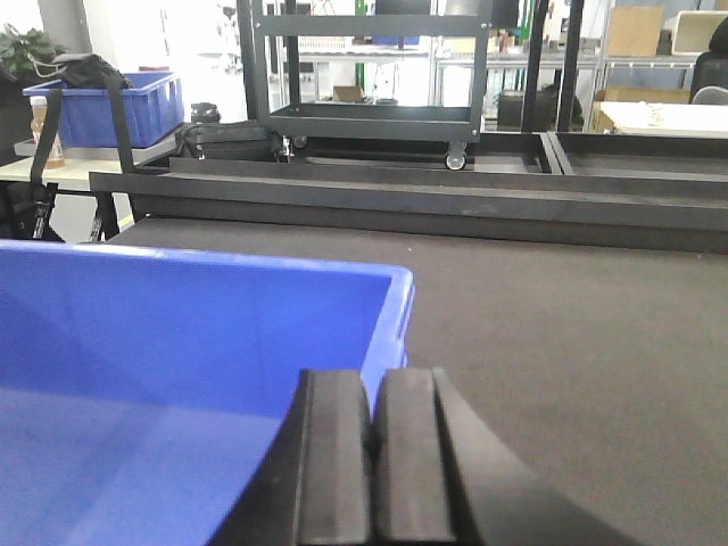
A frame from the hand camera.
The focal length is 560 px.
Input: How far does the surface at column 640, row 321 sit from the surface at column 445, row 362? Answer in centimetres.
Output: That's roughly 28.2 centimetres.
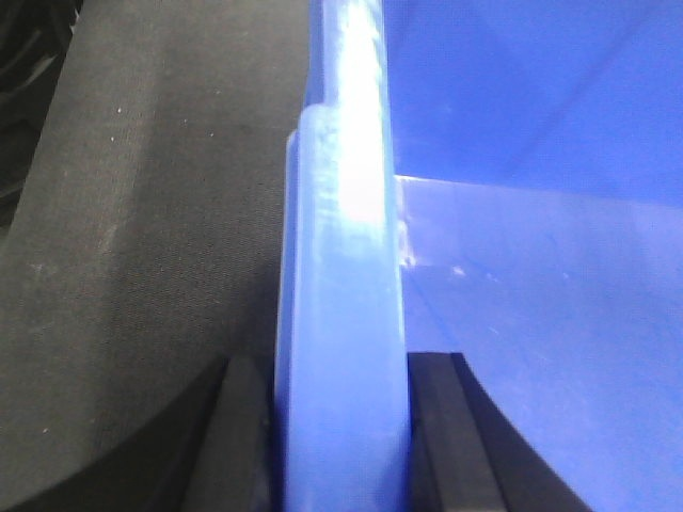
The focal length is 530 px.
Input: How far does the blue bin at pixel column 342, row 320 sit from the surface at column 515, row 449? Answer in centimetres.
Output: That's roughly 3.2 centimetres.
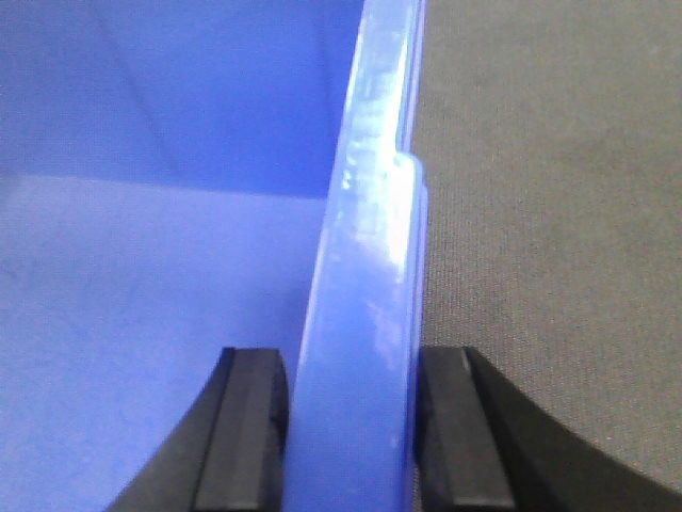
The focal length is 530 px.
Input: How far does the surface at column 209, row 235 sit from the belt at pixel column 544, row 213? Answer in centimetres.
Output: That's roughly 22.7 centimetres.
